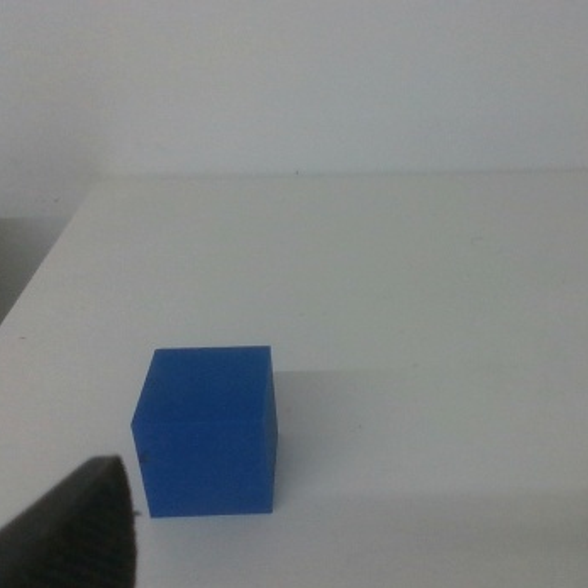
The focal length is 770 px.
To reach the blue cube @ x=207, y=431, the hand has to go left.
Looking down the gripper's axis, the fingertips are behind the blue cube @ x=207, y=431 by 16 centimetres.
